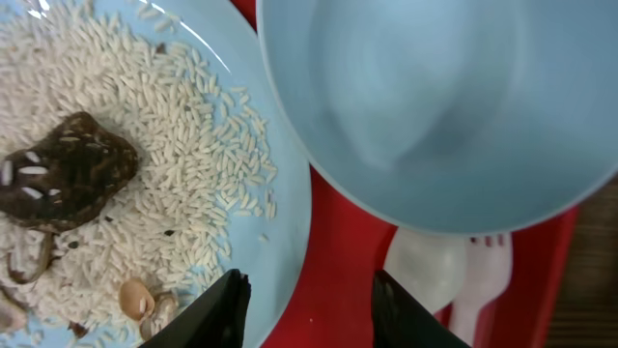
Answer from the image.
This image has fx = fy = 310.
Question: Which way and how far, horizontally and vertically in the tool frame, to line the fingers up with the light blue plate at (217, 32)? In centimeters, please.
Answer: You'd move 3.3 centimeters to the left and 6.9 centimeters up.

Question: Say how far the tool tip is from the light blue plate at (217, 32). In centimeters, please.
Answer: My estimate: 9.4 centimeters.

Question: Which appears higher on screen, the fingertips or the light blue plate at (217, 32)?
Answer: The light blue plate at (217, 32) is higher in the photo.

